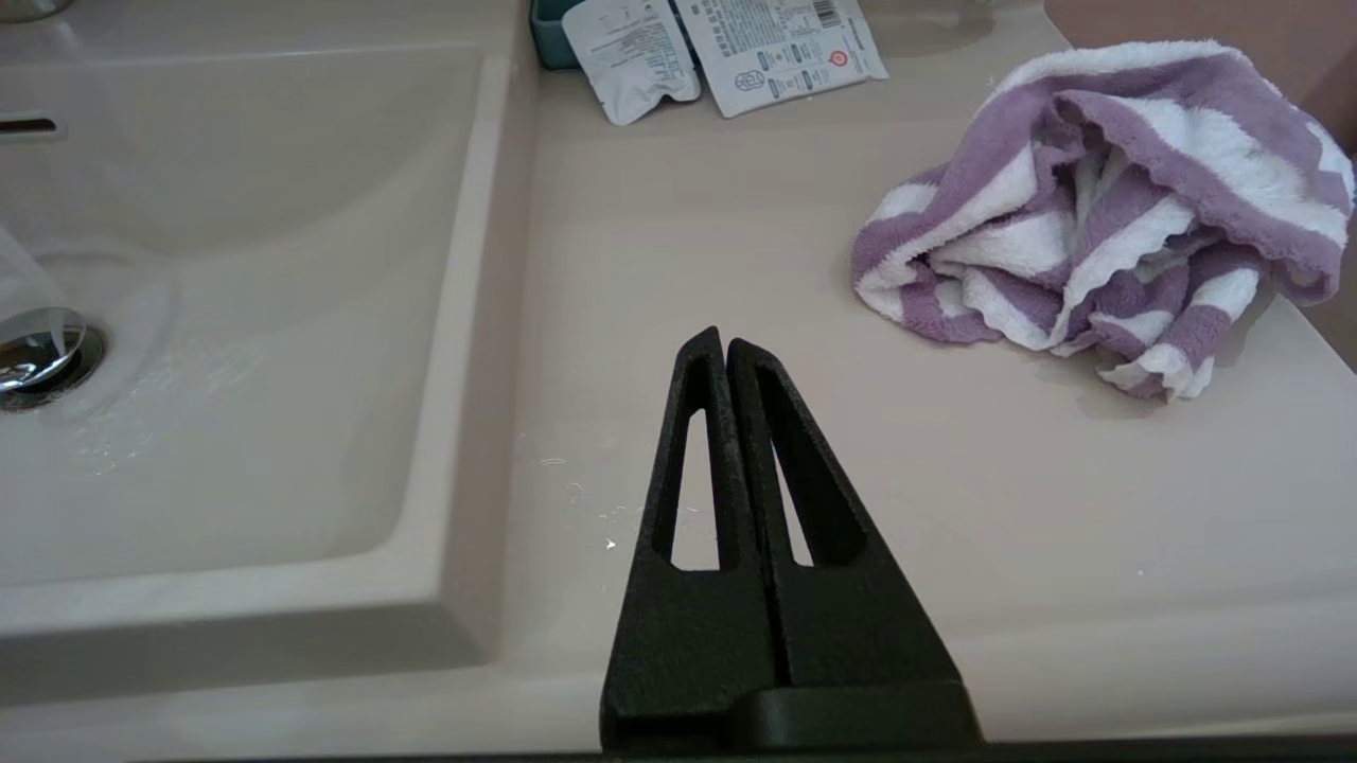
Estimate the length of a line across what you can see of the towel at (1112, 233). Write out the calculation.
Actual size ~ 13.3 cm
Opposite edges: (984, 103), (1219, 342)
Size in pixels = sqrt((1219 - 984)**2 + (342 - 103)**2) = 335 px
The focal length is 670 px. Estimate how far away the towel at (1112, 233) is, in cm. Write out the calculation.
Distance from the camera = focal length * actual size / size in pixels = 670 * 13.3 / 335 = 26.6 cm
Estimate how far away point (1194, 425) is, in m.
0.272
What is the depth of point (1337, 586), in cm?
23.3
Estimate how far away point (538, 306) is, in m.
0.321
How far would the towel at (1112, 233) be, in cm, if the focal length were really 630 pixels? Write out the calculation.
Distance from the camera = focal length * actual size / size in pixels = 630 * 13.3 / 335 = 25.0 cm
